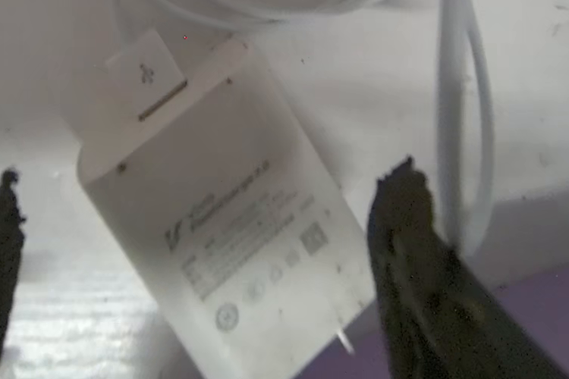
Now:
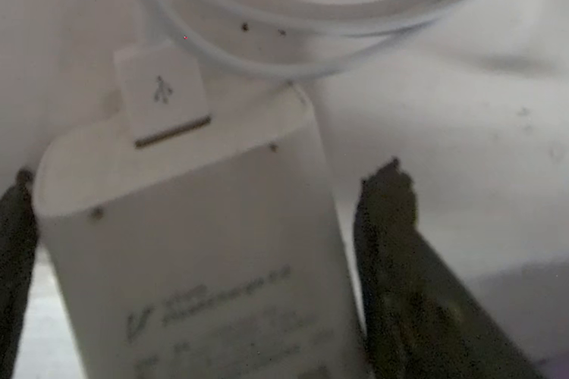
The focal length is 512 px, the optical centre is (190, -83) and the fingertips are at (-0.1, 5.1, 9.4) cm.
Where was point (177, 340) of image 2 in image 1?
[205, 239]
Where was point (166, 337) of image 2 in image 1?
[196, 239]
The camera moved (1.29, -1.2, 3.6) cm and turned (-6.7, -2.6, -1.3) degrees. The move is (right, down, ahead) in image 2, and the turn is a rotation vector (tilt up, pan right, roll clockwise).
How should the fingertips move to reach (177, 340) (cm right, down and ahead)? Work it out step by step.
In image 1: (205, 239)
Lens distortion: small
Without the rotation = (205, 239) rotated by (6.7, 2.6, 1.3) degrees = (220, 162)
Parallax in y = 162 - 340 = -178 px
Pixels from centre = 162 - (-83) = 245 px
Depth = (focal length * move down - pixels from centre * move ahead) / parallax = (512 * (-1.2) - 245 * 3.6) / (-178) = (-614.4 - 882) / (-178) = -1496.4 / (-178) = 8.4 cm
Right of the camera ~ -0.2 cm
Down from the camera ~ 6.5 cm
Offset = (right, down, depth) - fingertips = (-0.2, 6.5, 8.4) - (-0.1, 5.1, 9.4) = (-0.1, 1.4, -1.0) cm
Between the fingers? yes
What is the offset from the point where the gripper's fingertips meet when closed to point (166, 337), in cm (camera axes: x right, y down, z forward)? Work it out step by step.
In image 1: (196, 239)
Lens distortion: small
Without the rotation = (196, 239) rotated by (6.7, 2.6, 1.3) degrees = (212, 161)
Parallax in y = 161 - 337 = -176 px
Pixels from centre = 161 - (-83) = 244 px
Depth = (focal length * move down - pixels from centre * move ahead) / parallax = (512 * (-1.2) - 244 * 3.6) / (-176) = (-614.4 - 878.4) / (-176) = -1492.8 / (-176) = 8.5 cm
Right of the camera ~ -0.4 cm
Down from the camera ~ 6.5 cm
Offset = (right, down, depth) - fingertips = (-0.4, 6.5, 8.5) - (-0.1, 5.1, 9.4) = (-0.3, 1.4, -0.9) cm
Between the fingers? yes
